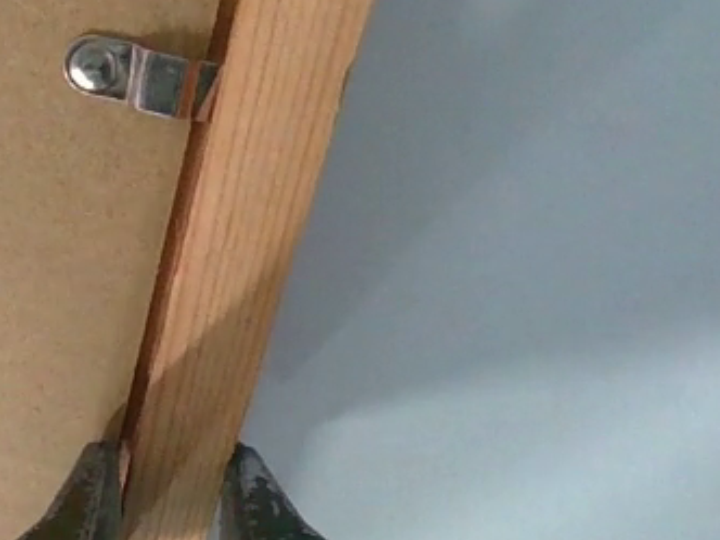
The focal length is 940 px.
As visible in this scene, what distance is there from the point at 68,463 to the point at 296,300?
0.047m

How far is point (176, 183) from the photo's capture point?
13.2cm

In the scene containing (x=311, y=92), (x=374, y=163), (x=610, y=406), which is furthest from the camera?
(x=610, y=406)

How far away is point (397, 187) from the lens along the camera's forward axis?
0.463 ft

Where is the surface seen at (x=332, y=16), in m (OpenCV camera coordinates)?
(-0.004, -0.030, 0.115)

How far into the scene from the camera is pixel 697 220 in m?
0.149

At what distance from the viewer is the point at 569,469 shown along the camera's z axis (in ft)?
0.555

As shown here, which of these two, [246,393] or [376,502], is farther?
[376,502]

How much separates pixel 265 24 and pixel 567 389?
0.082 metres

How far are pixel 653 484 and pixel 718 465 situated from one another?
11 mm

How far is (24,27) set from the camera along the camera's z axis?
0.119 metres

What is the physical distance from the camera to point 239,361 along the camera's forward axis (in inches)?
5.09

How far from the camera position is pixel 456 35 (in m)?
0.132

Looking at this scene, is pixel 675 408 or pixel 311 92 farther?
pixel 675 408

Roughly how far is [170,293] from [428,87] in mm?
46

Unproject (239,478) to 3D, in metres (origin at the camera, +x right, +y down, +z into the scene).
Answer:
(-0.016, 0.027, 0.121)

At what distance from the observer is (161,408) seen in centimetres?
12.8

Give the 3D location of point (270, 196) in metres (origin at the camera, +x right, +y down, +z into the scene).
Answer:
(-0.012, -0.009, 0.121)

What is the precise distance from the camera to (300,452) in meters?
0.161

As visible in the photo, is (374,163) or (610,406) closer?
(374,163)

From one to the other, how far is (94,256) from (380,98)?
0.047 m

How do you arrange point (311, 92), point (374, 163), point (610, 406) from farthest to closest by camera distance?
point (610, 406)
point (374, 163)
point (311, 92)
